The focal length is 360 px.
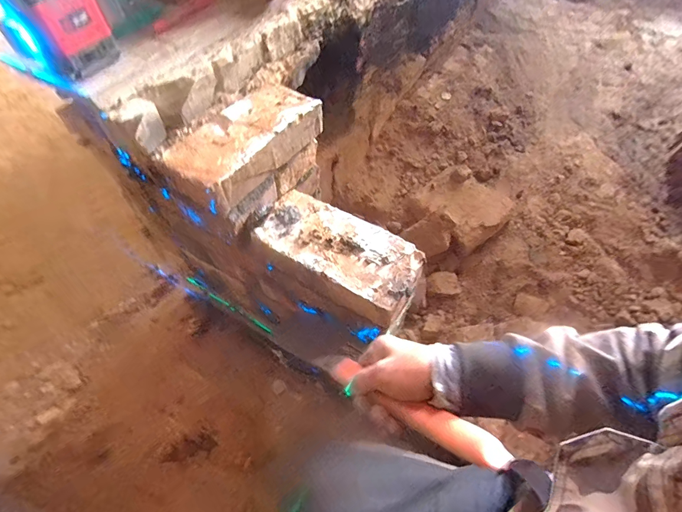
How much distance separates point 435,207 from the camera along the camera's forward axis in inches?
40.33

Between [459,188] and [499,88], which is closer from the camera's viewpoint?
[459,188]

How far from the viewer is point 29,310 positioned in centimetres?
95.8

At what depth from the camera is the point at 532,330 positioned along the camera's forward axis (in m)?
0.820

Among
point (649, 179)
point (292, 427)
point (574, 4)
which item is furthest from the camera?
point (574, 4)

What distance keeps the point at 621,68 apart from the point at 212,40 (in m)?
1.697

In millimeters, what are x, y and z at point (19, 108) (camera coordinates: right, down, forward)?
(-1321, -607, 1484)

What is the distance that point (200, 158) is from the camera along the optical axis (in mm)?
491

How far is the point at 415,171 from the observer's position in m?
1.126

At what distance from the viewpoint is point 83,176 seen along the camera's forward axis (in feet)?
4.101

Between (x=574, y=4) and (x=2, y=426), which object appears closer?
(x=2, y=426)

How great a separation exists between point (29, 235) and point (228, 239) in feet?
3.159

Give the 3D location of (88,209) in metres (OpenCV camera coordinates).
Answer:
(-0.808, -0.148, 1.156)

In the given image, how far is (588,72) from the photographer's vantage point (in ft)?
4.843

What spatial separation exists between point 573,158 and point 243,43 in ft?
3.490

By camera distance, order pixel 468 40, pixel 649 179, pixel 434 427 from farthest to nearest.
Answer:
pixel 468 40 > pixel 649 179 > pixel 434 427

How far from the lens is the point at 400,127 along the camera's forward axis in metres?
1.194

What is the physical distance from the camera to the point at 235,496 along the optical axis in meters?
0.729

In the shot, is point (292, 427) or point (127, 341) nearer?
point (292, 427)

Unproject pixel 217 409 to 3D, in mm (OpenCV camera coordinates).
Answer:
(-280, 349, 824)

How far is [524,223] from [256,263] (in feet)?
2.688

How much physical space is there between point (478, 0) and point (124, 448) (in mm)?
2033

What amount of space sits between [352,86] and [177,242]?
1.944 ft
